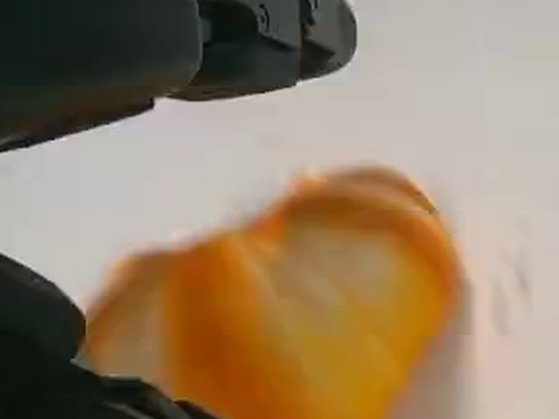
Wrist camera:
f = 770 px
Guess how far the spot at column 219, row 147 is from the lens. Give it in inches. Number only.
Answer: 15
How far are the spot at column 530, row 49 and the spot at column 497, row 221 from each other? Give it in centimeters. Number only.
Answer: 11
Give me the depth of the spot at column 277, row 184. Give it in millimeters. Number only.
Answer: 324
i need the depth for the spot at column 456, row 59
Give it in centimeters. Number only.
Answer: 35
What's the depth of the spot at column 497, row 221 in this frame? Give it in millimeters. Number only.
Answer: 253
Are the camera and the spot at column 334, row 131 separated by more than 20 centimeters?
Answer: yes
